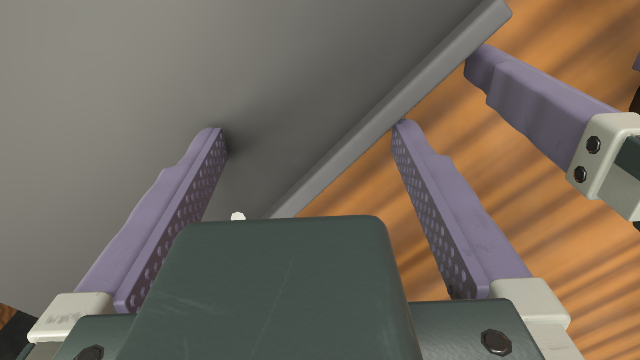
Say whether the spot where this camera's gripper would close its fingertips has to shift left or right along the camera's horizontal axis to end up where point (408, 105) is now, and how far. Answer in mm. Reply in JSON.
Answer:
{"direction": "right", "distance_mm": 44}

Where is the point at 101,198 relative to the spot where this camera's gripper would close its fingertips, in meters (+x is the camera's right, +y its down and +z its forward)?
(-0.112, 0.030, 0.016)

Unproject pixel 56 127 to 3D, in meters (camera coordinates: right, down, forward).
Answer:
(-0.125, -0.025, 0.162)

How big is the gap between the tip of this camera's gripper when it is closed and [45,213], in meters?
0.15

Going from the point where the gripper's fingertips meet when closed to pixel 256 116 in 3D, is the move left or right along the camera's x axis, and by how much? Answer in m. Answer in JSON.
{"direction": "left", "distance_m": 0.024}

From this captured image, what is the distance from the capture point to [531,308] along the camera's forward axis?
71 mm

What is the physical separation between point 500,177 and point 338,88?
0.653 ft

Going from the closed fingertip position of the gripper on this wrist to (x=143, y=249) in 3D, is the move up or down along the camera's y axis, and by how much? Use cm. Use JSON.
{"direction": "down", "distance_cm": 3.9}

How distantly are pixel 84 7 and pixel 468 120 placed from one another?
0.795 feet

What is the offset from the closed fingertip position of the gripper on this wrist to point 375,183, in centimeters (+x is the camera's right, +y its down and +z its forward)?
(5.2, 2.3, 12.1)

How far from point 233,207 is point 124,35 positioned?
94mm

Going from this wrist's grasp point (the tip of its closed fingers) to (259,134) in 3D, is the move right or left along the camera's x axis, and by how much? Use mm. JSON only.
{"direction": "left", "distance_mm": 24}

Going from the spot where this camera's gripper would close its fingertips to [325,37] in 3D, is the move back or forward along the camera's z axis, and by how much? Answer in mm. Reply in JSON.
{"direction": "back", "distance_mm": 23}

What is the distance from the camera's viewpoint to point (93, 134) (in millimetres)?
164

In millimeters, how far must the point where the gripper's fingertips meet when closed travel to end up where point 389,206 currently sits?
155

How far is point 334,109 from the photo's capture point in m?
0.16

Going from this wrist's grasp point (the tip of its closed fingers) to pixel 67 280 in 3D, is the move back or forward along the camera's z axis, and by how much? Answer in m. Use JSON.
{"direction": "forward", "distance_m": 0.047}

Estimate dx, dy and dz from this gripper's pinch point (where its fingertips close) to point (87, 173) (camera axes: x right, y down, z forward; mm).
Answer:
(-114, 17, 8)

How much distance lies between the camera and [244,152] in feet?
0.56

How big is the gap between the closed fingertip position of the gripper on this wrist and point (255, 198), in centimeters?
4.6
